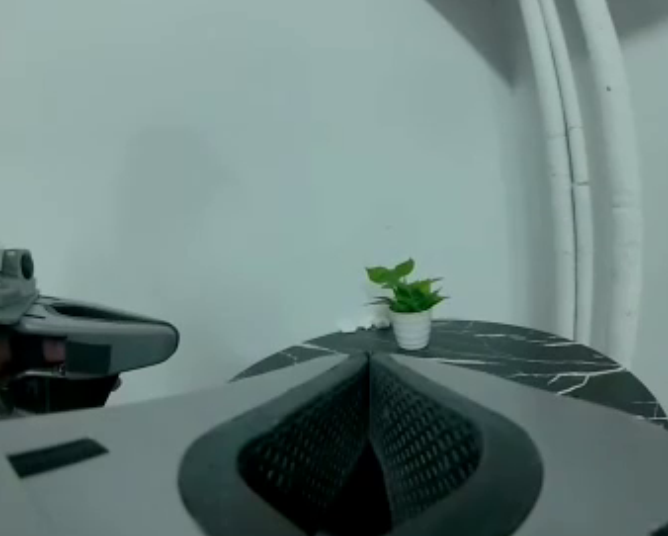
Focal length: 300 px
> The spot at pixel (190,212) and the spot at pixel (362,333): which one is nearer to the camera?
(1) the spot at pixel (190,212) (2) the spot at pixel (362,333)
1
> I want to know how far the spot at pixel (643,266) is from the camera.
(1) 542 mm (2) 301 mm
1
> How far into the scene is the spot at pixel (283,200), counting from the camera?
(1) 1577 mm (2) 780 mm
2
